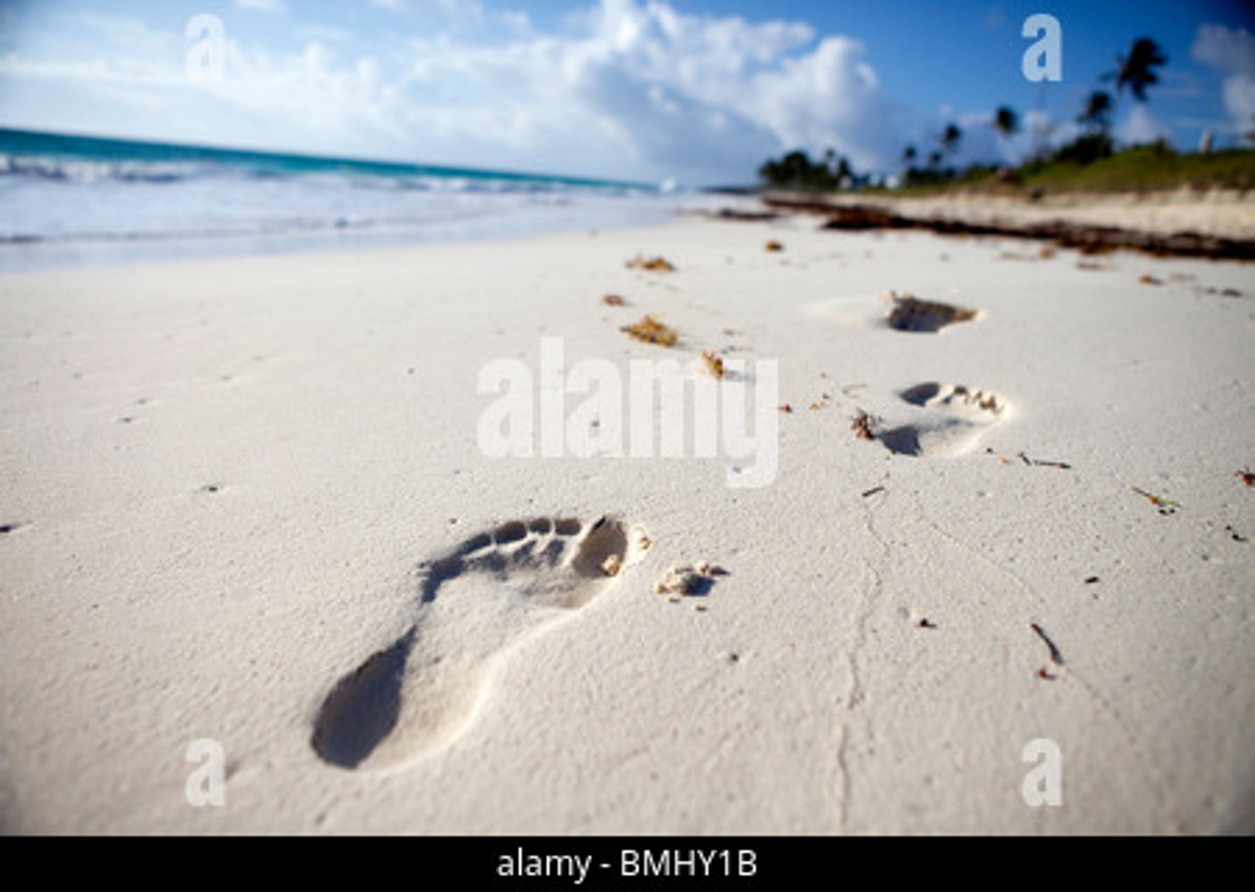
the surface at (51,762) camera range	11.2 in
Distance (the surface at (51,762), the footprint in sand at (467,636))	6.6 in
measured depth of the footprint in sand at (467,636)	13.3 in
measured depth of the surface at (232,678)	12.4 in
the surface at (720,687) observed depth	12.4 in
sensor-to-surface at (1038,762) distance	11.4 in
